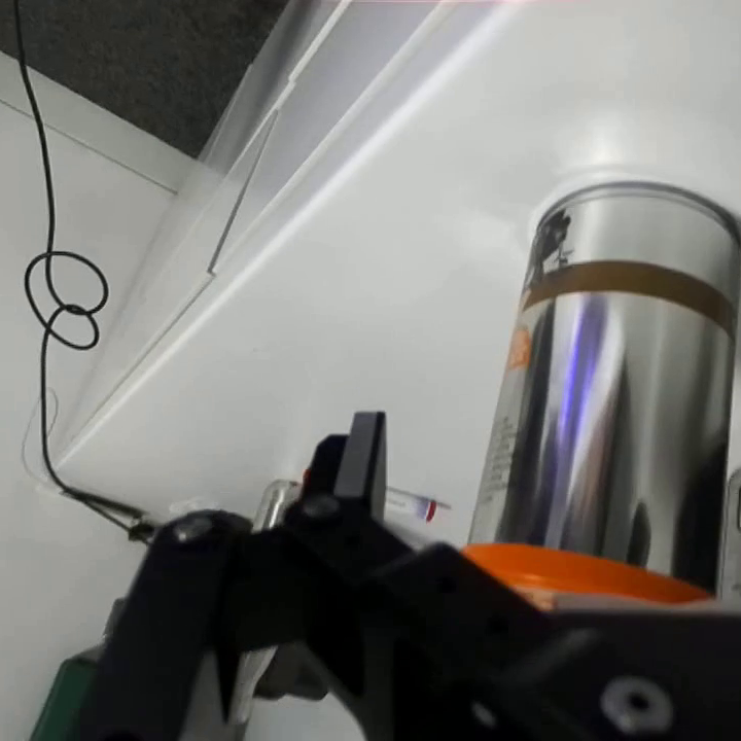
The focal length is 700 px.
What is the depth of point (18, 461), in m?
1.524
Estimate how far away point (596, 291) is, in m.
0.218
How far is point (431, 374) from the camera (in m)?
0.421
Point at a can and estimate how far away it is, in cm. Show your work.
Location: (622, 412)
Edge pixels: (509, 352), (732, 395)
Span in pixels = √((732 - 509)² + (395 - 352)²) = 227 px
Real span ≈ 6.9 cm
Depth = focal length × real span / span in pixels = 700 × 6.9 / 227 = 21.3 cm
